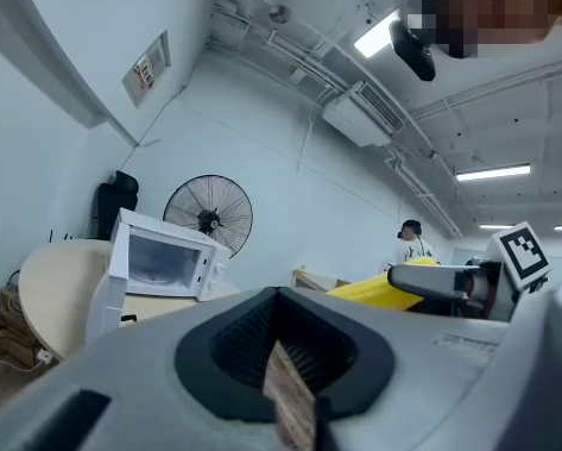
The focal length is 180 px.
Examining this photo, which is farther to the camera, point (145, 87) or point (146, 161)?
point (146, 161)

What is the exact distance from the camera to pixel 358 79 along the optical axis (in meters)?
1.808

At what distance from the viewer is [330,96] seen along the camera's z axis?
2103 mm

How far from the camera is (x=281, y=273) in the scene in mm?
2354

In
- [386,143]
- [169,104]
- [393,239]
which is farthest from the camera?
[393,239]

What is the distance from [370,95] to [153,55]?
7.189 feet

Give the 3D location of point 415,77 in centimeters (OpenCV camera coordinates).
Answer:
(167.4, -171.7, 145.7)

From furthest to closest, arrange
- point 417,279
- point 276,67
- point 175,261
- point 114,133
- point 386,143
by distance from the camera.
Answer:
point 386,143
point 276,67
point 114,133
point 175,261
point 417,279

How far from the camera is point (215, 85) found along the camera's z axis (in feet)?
5.517

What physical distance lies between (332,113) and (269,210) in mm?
1530

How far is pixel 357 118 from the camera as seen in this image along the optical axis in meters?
1.977

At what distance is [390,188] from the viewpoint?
10.498ft

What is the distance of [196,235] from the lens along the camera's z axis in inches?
31.02

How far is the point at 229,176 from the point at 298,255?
4.448 feet

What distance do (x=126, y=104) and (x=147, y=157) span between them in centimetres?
72.8

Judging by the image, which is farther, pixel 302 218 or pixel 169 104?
pixel 302 218

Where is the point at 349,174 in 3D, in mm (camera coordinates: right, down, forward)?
(1103, -794, 2686)

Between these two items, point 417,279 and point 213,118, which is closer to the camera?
point 417,279

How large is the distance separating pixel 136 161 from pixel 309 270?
8.322ft

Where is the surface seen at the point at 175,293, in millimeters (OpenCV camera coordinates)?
(-410, 277, 632)

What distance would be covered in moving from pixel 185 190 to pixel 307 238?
170.7 cm

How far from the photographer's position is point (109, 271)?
19.3cm

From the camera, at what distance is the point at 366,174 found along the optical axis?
285.7 centimetres
